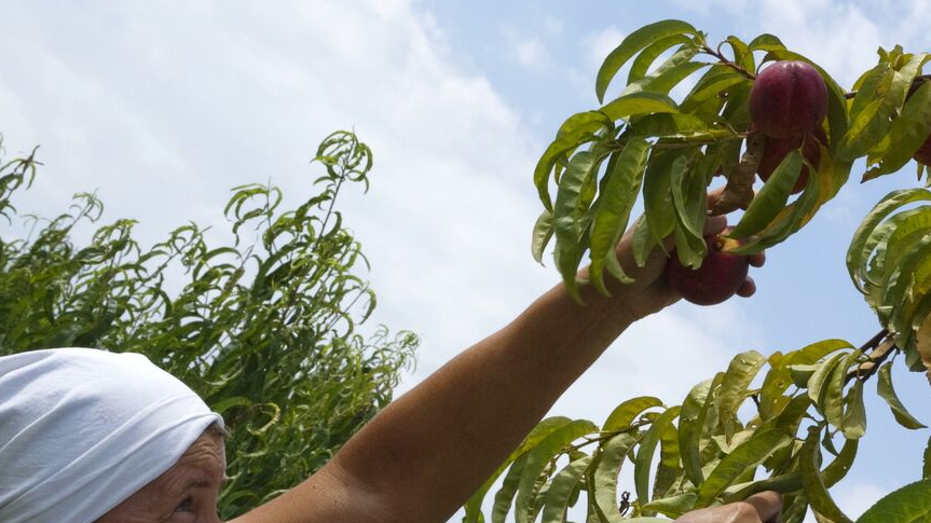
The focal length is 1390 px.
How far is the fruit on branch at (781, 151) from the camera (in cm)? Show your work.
Endpoints: (759, 161), (820, 161)
Real size ≈ 5.6 cm
Apparent size = 820 - 759 = 61 px
Distance from the camera = focal length * real size / apparent size = 1390 * 5.6 / 61 = 127.6 cm
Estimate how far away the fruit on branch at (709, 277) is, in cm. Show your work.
Endpoints: (667, 281), (751, 265)
Real size ≈ 8.8 cm
Apparent size = sqrt((751 - 667)^2 + (281 - 265)^2) = 86 px
Distance from the camera = focal length * real size / apparent size = 1390 * 8.8 / 86 = 142.2 cm
